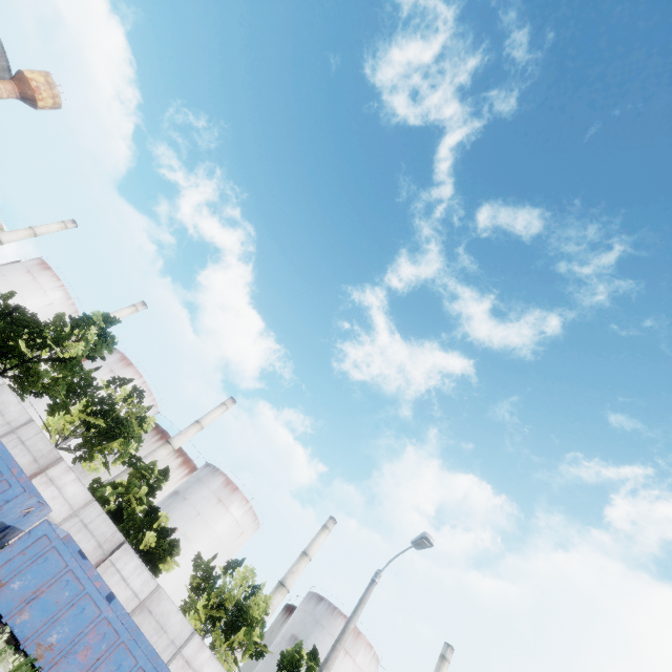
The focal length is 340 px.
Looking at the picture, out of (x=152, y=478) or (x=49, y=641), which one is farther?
(x=152, y=478)

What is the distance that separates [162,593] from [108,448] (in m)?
11.1

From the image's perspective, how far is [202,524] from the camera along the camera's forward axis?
44312mm

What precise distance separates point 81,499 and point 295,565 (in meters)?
38.7

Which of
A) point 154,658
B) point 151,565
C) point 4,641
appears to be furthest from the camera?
point 151,565

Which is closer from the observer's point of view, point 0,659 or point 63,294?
point 0,659

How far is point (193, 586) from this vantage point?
22625 millimetres

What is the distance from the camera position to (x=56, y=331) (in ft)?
80.6

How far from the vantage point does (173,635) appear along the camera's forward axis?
16.7 metres

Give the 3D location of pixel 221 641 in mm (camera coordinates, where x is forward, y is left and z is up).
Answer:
(18906, 6469, -17163)

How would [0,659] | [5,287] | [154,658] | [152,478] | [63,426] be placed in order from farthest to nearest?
[5,287] > [152,478] > [63,426] > [154,658] > [0,659]

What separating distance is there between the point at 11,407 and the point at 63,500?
6.19 metres

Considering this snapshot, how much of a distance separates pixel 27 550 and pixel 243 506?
4009 centimetres

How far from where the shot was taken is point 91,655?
10.8 metres

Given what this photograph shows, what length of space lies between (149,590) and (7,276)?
58.1m

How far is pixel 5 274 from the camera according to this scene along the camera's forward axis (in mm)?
51875

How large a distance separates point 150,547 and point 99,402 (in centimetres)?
956

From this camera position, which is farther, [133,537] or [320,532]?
[320,532]

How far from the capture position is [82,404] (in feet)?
70.4

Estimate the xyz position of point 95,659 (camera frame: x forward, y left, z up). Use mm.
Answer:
(10742, 7704, -10356)

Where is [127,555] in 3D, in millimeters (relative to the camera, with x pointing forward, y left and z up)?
(17469, 10836, -11437)

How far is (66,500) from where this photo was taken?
58.6 feet

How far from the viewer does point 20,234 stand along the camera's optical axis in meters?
56.3
